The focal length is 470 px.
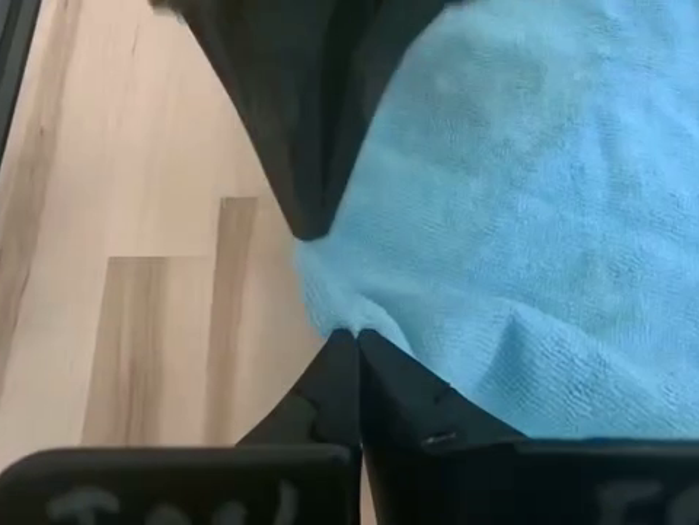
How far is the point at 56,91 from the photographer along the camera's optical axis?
205 millimetres

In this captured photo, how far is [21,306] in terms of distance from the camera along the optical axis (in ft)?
0.561

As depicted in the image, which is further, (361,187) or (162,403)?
(361,187)

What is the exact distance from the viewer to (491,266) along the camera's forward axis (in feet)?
0.607

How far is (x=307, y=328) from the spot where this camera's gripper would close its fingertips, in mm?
68

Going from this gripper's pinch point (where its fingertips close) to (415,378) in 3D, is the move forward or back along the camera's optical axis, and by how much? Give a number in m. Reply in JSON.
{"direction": "back", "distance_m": 0.031}

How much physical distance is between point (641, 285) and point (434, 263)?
0.252 ft

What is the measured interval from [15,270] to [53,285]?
1.8cm

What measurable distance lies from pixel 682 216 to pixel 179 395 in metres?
0.205

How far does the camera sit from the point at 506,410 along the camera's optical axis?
0.168m

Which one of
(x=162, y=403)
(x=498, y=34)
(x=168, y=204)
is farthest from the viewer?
(x=498, y=34)

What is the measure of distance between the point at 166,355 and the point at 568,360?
0.144 meters

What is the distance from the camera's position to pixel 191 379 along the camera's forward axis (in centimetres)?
16.6

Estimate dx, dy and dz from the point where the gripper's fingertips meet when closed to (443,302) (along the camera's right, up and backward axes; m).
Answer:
(0.034, 0.004, -0.070)

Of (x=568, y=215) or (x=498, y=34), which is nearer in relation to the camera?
(x=568, y=215)

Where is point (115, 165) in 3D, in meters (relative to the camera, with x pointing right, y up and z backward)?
(-0.101, 0.042, -0.194)

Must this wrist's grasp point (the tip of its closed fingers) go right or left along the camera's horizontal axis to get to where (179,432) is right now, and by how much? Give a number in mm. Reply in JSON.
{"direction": "left", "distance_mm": 60}

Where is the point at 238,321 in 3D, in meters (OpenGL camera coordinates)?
(-0.042, -0.022, -0.174)

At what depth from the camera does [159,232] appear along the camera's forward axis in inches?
7.27

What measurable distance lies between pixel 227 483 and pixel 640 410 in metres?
0.176

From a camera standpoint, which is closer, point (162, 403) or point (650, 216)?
point (162, 403)

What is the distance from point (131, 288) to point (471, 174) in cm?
14.4

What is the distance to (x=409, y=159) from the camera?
0.200m

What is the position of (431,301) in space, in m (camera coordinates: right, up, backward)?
(0.030, -0.014, -0.179)

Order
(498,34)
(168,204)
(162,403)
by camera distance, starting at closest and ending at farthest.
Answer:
(162,403) < (168,204) < (498,34)

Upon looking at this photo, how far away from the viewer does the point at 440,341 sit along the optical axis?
173 millimetres

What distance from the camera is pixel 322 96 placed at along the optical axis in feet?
0.401
